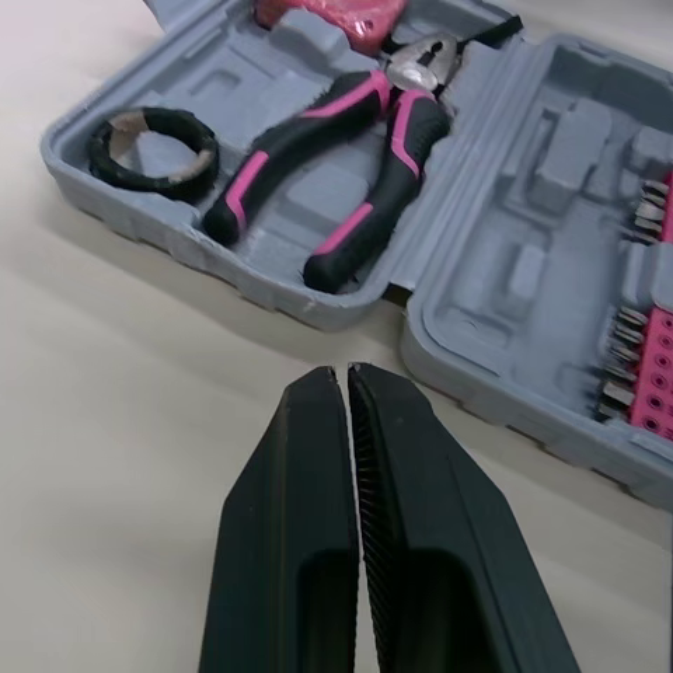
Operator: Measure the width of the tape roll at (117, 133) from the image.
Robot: Just about 43 mm.
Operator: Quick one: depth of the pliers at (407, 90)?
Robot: The camera is 214 mm from the pliers at (407, 90).
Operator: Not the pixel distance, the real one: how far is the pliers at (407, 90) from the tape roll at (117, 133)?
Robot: Straight line: 110 mm.
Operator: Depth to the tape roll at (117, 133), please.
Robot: The tape roll at (117, 133) sits about 189 mm away.
